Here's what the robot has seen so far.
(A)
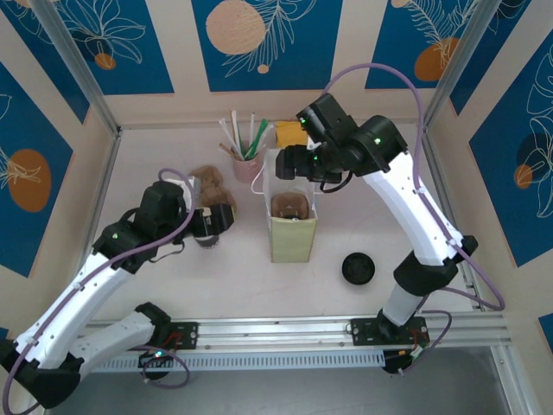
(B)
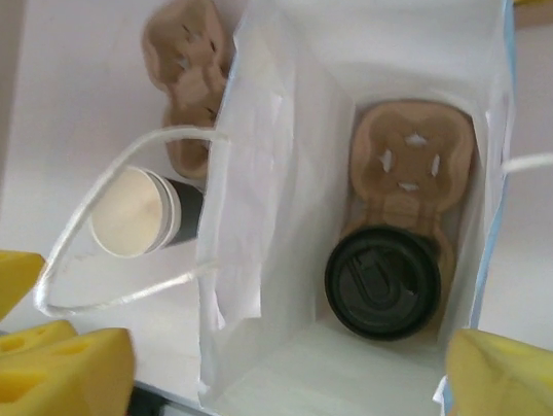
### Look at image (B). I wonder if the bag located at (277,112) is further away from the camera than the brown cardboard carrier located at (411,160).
No.

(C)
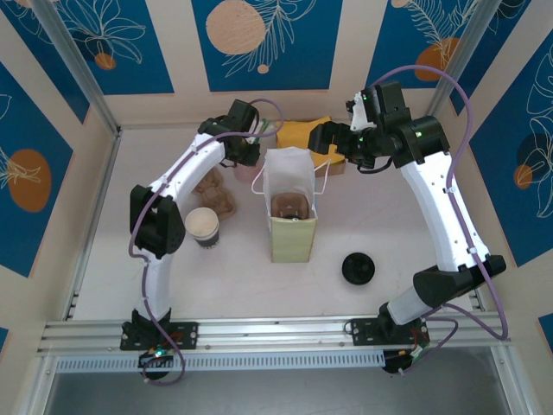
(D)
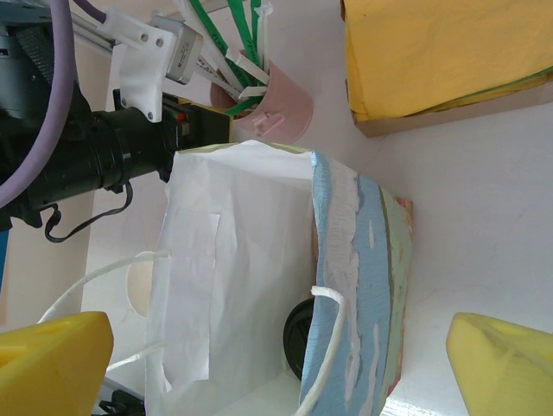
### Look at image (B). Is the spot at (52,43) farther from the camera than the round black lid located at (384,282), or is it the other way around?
the spot at (52,43)

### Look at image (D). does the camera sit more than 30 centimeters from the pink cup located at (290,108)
Yes.

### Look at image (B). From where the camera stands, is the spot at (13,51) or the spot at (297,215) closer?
The spot at (297,215) is the nearer one.

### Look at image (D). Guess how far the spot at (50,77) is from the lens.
19.6 centimeters.

